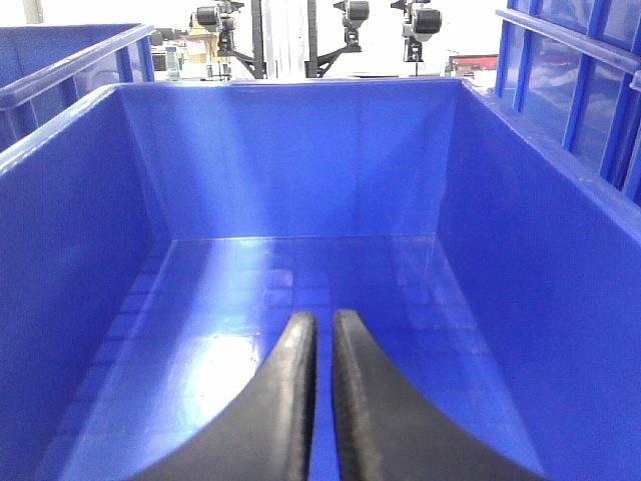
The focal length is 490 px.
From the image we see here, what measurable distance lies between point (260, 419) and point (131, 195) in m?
0.450

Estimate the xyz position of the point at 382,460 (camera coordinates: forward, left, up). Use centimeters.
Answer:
(6.1, -0.8, -2.9)

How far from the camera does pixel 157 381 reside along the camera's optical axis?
36.9cm

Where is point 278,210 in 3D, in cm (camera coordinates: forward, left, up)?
(53.1, 4.2, 1.5)

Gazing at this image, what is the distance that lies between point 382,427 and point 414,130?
444mm

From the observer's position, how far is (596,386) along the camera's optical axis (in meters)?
0.246

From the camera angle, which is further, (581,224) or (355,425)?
(581,224)

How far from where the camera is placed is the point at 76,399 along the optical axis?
13.96 inches

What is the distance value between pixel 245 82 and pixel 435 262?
25.6 centimetres

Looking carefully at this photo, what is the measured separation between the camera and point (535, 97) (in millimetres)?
792

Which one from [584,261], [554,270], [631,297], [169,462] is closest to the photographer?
[169,462]

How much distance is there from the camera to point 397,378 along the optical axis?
0.286ft

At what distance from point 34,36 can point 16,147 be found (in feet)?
2.196

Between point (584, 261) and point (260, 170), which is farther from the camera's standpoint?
point (260, 170)

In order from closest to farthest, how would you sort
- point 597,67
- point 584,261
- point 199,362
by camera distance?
point 584,261, point 199,362, point 597,67

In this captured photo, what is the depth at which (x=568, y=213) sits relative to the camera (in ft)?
0.893

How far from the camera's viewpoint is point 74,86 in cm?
57.1

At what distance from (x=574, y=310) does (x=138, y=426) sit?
0.280 meters

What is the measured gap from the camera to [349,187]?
1.699 ft

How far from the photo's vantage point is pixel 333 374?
0.335 feet

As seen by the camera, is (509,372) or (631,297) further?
(509,372)

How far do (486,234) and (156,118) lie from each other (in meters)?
0.321

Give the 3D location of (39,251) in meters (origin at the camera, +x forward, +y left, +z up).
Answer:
(0.323, 0.180, -0.017)
